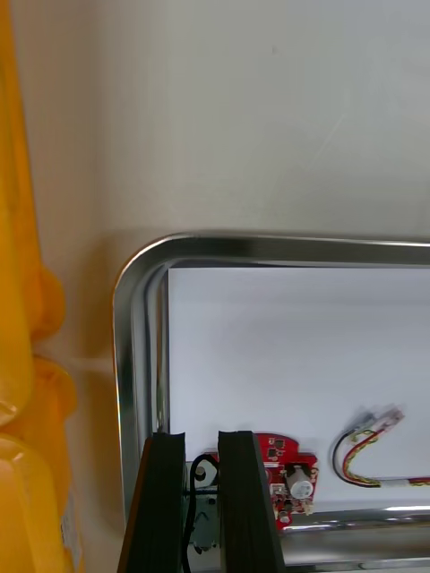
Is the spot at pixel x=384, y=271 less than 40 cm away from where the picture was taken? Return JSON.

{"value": true}

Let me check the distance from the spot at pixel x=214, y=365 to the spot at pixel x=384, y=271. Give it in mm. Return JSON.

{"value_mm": 118}

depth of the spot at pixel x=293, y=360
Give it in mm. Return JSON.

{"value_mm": 225}

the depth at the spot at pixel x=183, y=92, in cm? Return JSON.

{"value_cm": 16.8}

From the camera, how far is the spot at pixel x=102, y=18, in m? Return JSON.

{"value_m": 0.155}

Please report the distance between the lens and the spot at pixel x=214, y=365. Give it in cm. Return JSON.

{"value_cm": 22.2}

